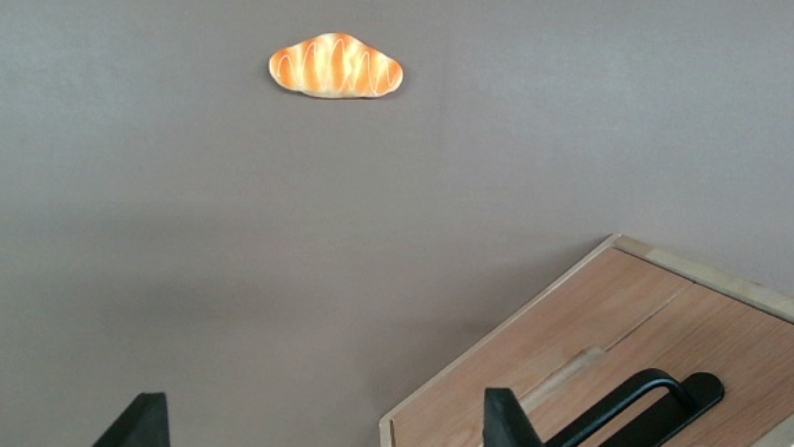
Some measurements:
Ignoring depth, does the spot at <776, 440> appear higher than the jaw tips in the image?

no

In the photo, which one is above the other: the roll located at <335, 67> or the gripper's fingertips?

the roll located at <335, 67>

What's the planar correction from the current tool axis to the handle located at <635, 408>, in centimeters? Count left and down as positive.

(-19.9, 12.0)

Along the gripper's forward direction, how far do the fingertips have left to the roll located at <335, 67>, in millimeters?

390

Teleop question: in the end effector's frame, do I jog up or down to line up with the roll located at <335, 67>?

up

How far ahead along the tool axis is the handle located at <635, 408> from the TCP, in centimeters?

18.0

